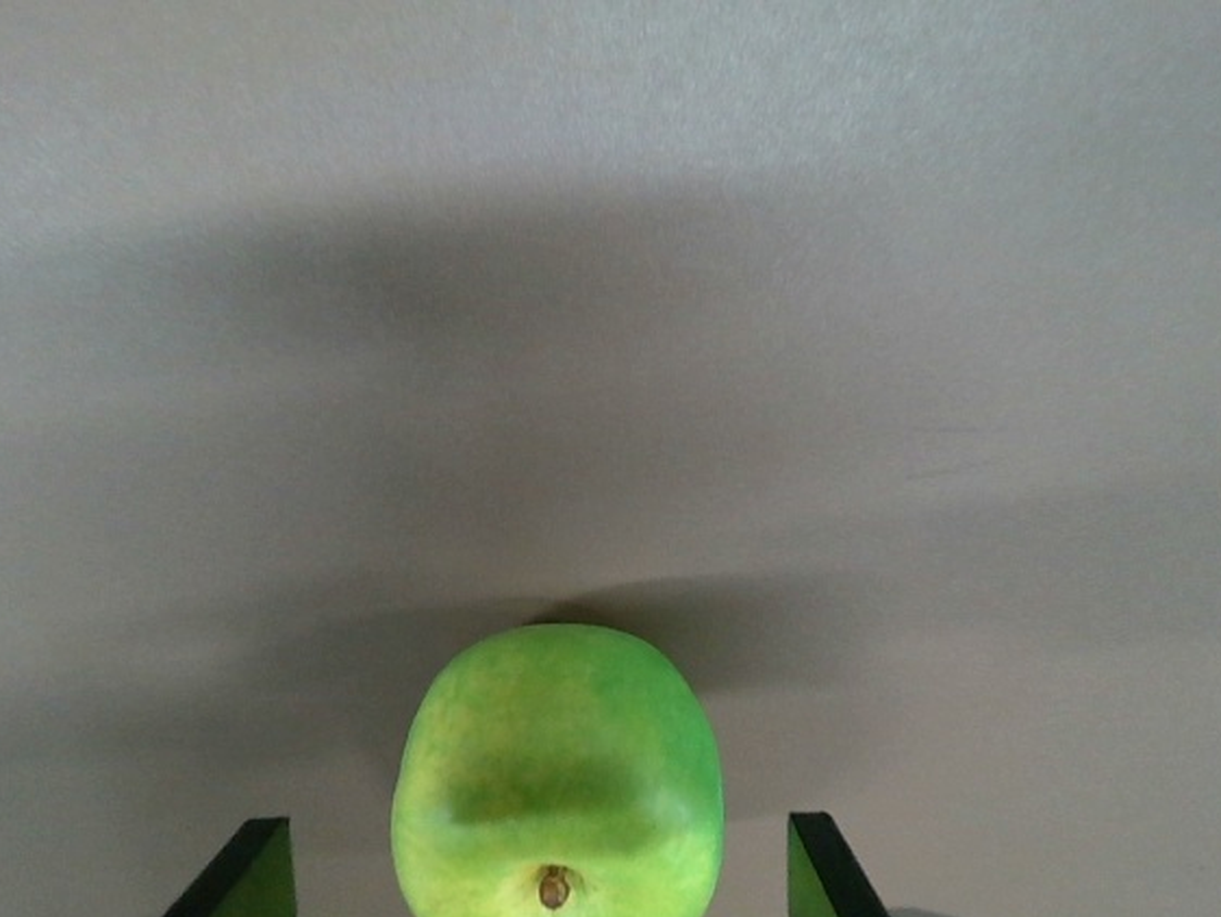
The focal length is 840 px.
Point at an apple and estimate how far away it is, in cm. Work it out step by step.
Position in the image: (559, 824)
Opposite edges: (394, 798), (722, 798)
Apparent span = 722 − 394 = 328 px
Physical span ≈ 7.5 cm
Distance from the camera = focal length × physical span / apparent span = 840 × 7.5 / 328 = 19.2 cm
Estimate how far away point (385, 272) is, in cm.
19.3
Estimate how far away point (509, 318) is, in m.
0.196
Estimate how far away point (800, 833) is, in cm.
13.9
